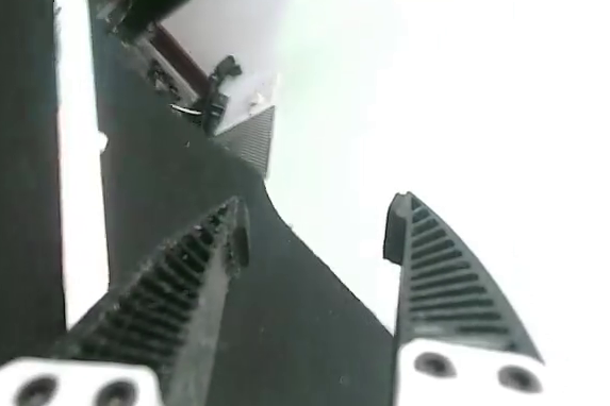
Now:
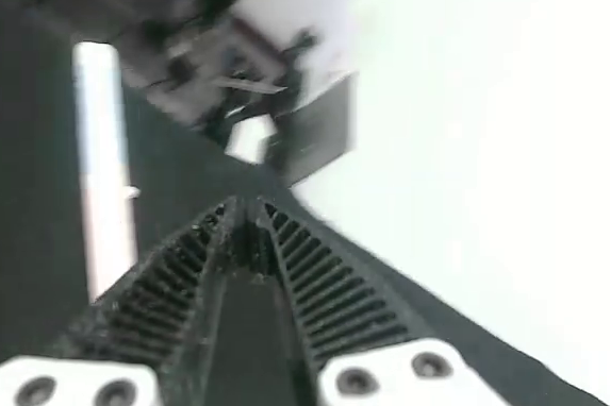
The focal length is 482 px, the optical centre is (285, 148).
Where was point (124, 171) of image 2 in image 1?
[94, 122]
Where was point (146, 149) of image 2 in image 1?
[120, 104]
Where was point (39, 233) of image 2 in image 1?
out of view
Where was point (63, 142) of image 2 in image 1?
[27, 71]
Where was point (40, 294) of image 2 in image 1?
out of view
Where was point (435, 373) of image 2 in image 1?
on the gripper
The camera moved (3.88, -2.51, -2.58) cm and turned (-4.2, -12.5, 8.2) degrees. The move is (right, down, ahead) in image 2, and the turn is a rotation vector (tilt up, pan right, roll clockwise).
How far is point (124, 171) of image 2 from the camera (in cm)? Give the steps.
Match in image 1: (94, 122)
Lens distortion: small
Without the rotation = (94, 122) rotated by (4.2, 12.5, -8.2) degrees = (203, 108)
Parallax in x = 203 - 124 = 79 px
Pixels from centre = 203 - 285 = -82 px
Depth = (focal length × move right - pixels from centre × move ahead) / parallax = (482 × 3.88 - (-82) × (-2.58)) / 79 = (1870.16 - 211.56) / 79 = 1658.6 / 79 = 21.0 cm
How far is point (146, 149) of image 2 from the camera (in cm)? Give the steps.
Match in image 1: (120, 104)
Lens distortion: small
Without the rotation = (120, 104) rotated by (4.2, 12.5, -8.2) degrees = (223, 87)
Parallax in x = 223 - 146 = 77 px
Pixels from centre = 223 - 285 = -62 px
Depth = (focal length × move right - pixels from centre × move ahead) / parallax = (482 × 3.88 - (-62) × (-2.58)) / 77 = (1870.16 - 159.96) / 77 = 1710.2 / 77 = 22.2 cm
